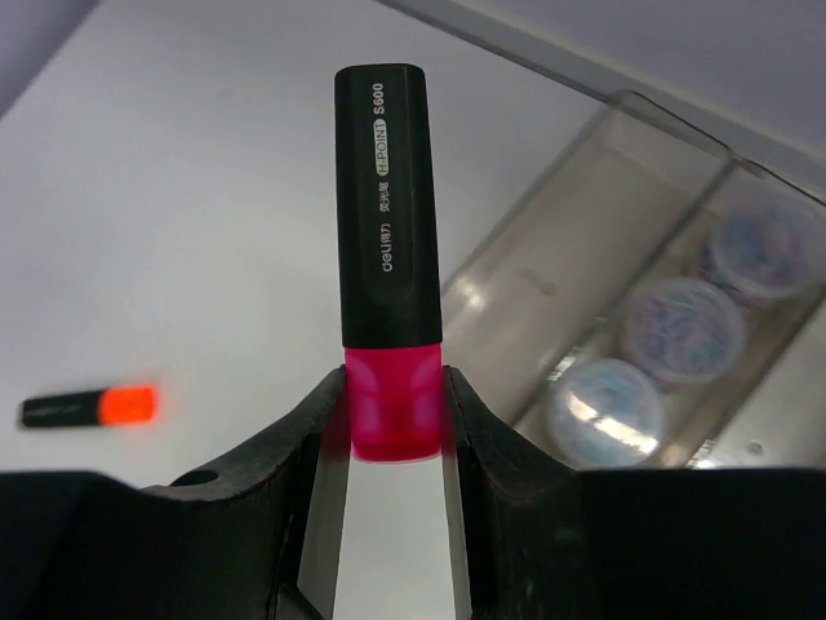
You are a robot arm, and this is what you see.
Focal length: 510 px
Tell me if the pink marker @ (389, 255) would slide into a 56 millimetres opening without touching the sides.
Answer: Yep
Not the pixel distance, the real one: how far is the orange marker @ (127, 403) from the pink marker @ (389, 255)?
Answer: Estimated: 0.314 metres.
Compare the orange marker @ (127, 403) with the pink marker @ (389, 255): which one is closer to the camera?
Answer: The pink marker sits closer.
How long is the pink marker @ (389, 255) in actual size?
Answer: I make the pink marker @ (389, 255) about 0.100 metres.
